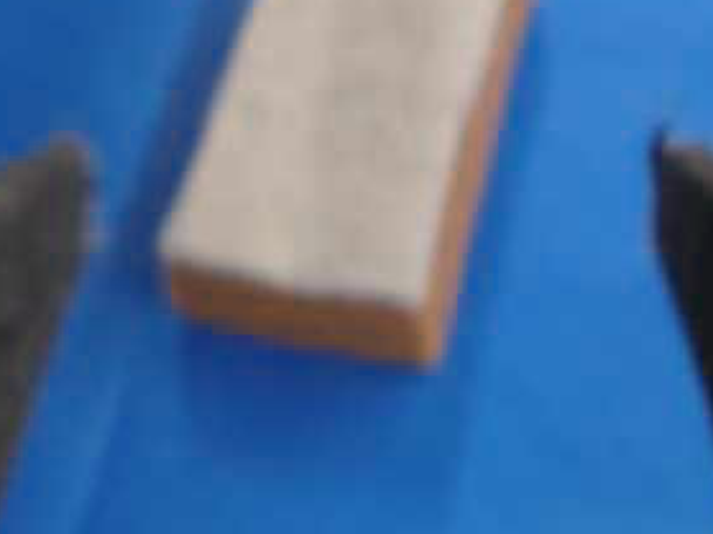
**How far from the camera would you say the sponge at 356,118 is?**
Its depth is about 33.6 centimeters.

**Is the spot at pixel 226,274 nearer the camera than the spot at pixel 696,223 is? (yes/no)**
no

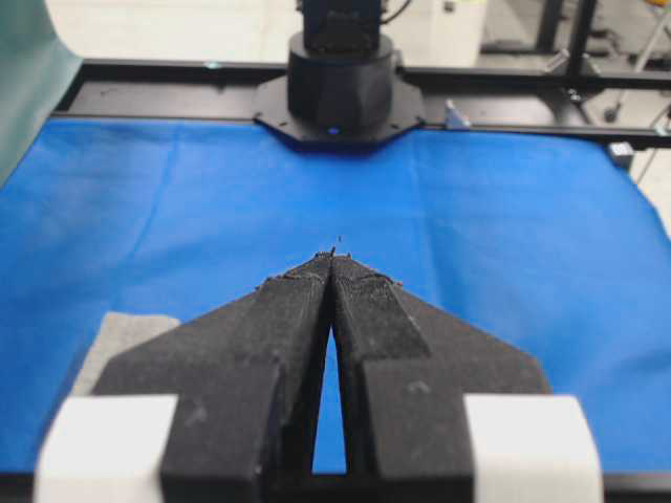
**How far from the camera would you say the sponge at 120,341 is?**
Its depth is about 46.3 centimeters.

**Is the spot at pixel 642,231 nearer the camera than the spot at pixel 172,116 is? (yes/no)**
yes

